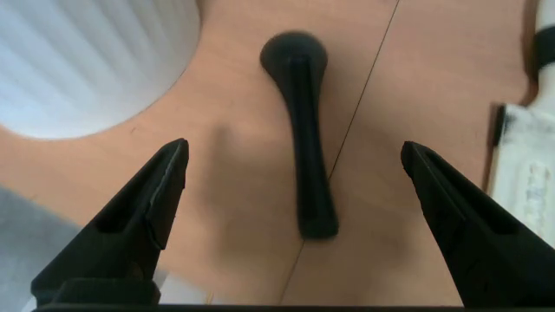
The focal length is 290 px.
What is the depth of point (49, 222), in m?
0.181
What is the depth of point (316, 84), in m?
0.193
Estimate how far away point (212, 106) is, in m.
0.207
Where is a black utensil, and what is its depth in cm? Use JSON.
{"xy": [303, 148], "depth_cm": 17.8}
